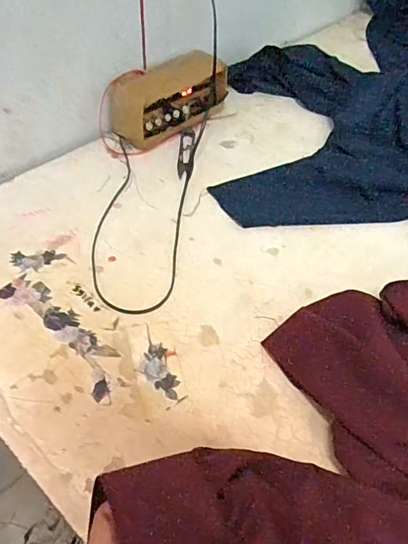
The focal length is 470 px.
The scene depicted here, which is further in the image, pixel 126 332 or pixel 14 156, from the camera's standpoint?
pixel 14 156

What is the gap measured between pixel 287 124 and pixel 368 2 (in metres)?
0.481

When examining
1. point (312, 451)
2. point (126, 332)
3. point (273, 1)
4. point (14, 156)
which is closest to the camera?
point (312, 451)

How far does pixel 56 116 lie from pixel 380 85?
51.3cm

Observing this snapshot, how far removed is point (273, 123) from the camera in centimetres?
75.9

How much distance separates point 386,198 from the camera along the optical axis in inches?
25.69

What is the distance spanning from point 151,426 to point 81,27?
0.512 metres

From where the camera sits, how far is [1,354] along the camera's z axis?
47.6 centimetres

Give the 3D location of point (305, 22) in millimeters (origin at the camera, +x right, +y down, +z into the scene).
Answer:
(218, -538, 1022)

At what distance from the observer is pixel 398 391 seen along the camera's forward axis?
15.80 inches

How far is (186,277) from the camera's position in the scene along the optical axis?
1.787ft

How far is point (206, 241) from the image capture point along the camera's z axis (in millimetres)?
583

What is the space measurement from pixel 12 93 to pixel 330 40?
2.138 feet

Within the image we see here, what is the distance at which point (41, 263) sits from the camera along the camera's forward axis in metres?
0.549

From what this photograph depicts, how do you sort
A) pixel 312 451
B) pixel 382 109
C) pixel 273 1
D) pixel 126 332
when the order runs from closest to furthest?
pixel 312 451, pixel 126 332, pixel 382 109, pixel 273 1

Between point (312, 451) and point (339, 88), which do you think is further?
point (339, 88)

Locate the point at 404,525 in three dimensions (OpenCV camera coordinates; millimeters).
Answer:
(148, 187, 342)

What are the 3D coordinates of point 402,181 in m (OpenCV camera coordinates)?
(0.281, -0.128, 0.667)

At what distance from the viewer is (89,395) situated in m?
0.445

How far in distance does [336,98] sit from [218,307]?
0.466 m

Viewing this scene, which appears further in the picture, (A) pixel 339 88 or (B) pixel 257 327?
(A) pixel 339 88

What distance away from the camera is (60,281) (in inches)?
20.89

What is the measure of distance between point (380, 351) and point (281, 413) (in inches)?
4.25
